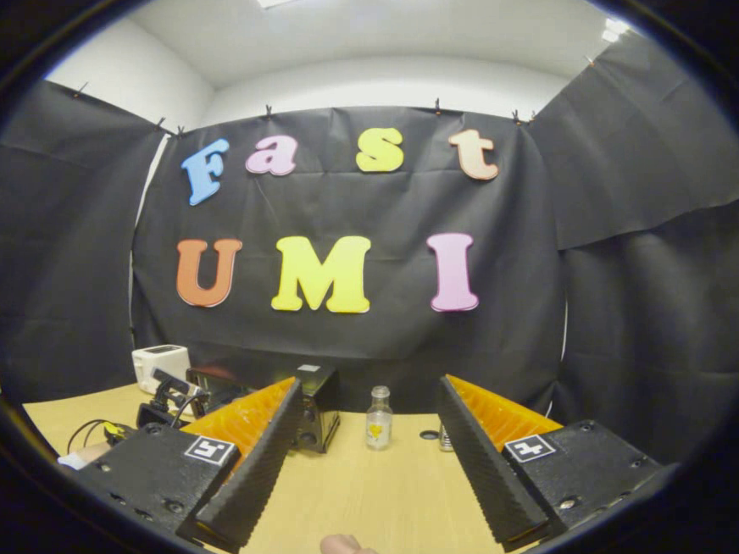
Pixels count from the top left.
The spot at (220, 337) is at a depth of 90 centimetres.
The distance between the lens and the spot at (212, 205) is 99 centimetres.
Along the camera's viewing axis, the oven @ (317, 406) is 49 centimetres out.
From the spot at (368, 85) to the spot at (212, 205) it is 114 centimetres.
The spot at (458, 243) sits 91 centimetres from the camera.
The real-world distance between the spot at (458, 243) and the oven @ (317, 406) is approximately 74 centimetres.
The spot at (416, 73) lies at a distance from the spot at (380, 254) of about 142 centimetres.
